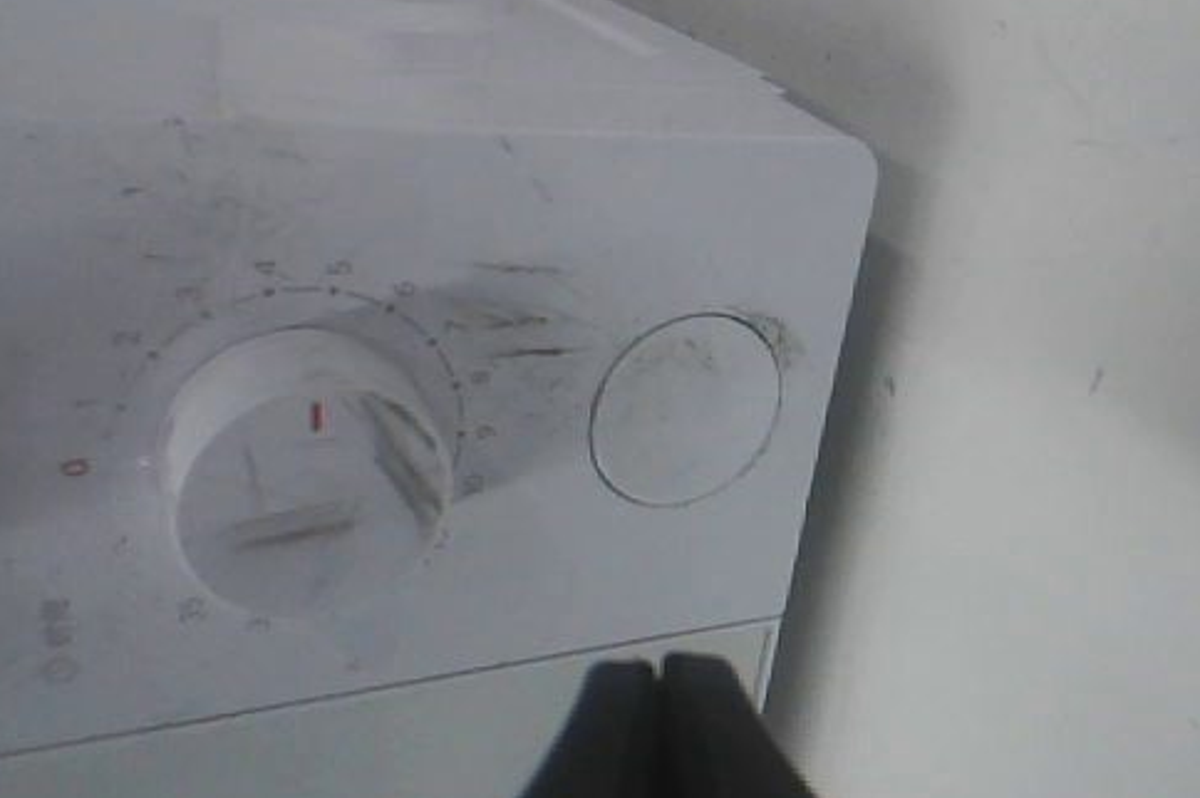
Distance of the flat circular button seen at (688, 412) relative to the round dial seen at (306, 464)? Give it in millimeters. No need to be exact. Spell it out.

Sixty-eight millimetres.

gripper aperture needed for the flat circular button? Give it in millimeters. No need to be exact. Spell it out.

Thirty-five millimetres.

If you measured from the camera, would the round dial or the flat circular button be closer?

The round dial.

